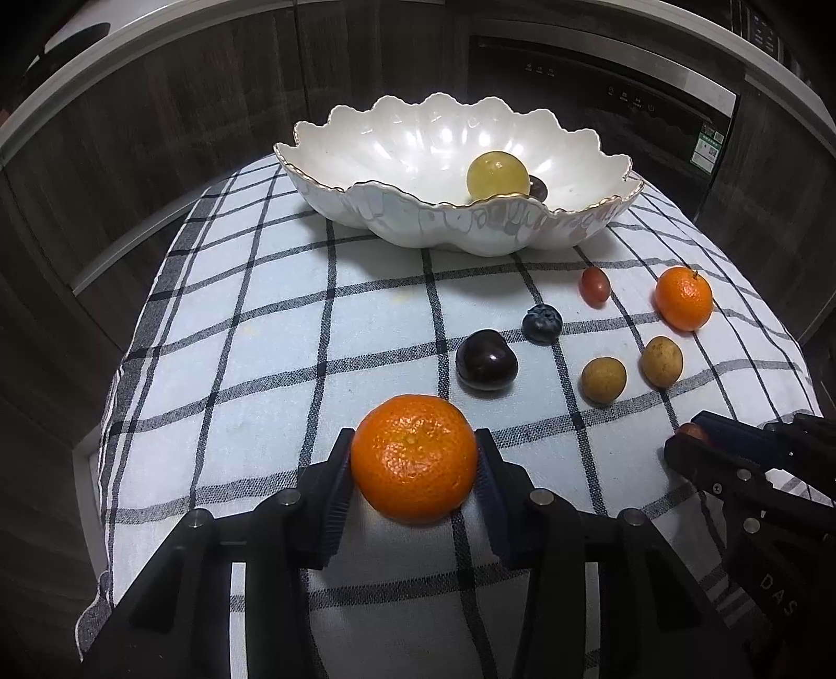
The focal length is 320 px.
**Question:** Would turning the camera right reduce the error in centring the checked cloth at pixel (280, 322)?
**Answer:** no

**Question:** Sweeping your gaze down the frame from its upper edge, which would you notice first, the dark fruit at pixel (486, 361) or the yellow-green grape at pixel (495, 173)?
**Answer:** the yellow-green grape

**Question:** Which direction of camera yaw, left or right, would bring the checked cloth at pixel (280, 322) closer to the middle of the image?
**Answer:** left

